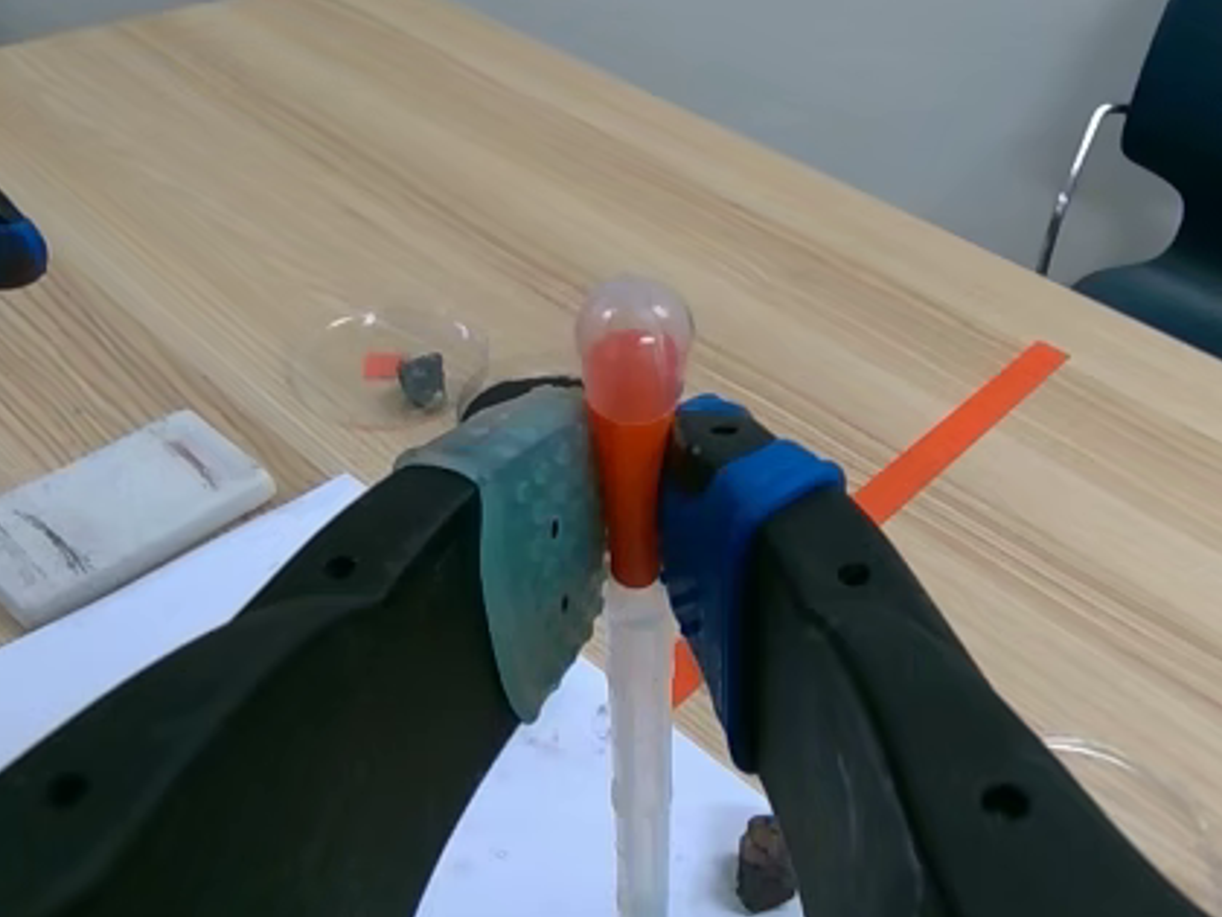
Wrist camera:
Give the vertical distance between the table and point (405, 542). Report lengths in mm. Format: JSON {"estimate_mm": 278}
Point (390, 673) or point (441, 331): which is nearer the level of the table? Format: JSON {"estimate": "point (441, 331)"}
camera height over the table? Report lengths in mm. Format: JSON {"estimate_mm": 344}
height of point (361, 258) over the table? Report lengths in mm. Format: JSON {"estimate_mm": 0}
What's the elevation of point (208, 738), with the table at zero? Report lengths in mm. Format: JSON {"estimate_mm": 285}
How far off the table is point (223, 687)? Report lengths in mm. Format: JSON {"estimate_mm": 284}
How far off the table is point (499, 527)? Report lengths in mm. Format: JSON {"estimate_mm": 271}
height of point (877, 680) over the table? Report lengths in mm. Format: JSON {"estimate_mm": 285}
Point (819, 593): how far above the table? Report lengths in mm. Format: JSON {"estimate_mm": 281}
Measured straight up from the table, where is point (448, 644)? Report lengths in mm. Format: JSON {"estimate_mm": 269}
